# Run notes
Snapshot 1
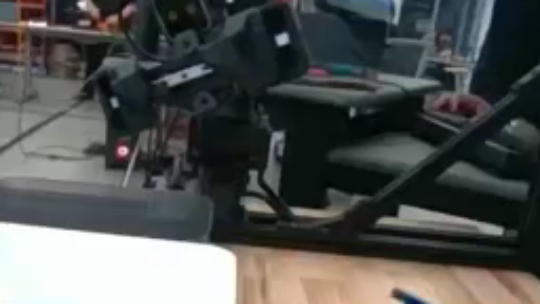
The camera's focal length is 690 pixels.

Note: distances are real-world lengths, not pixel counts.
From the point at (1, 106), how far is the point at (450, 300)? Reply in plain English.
Somewhere around 284.9 cm.
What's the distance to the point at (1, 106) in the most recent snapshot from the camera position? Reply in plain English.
That's 304.0 cm.
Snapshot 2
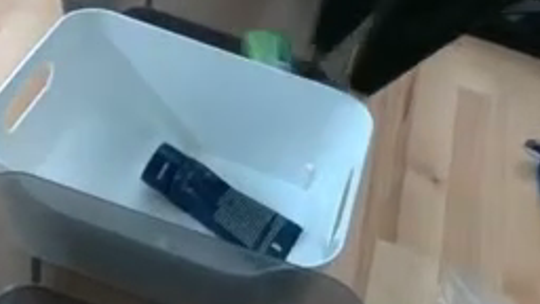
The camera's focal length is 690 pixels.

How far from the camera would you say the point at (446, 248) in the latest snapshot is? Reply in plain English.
About 46.1 cm from the camera.
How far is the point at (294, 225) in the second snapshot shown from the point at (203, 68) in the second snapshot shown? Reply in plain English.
Best guess: 11.2 cm.
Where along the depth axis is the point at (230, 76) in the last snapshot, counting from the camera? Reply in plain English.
Around 42.8 cm.
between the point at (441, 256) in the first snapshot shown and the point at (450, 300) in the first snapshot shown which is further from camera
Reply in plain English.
The point at (441, 256) in the first snapshot shown is more distant.
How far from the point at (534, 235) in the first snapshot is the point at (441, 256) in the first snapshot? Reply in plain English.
Around 13.1 cm.
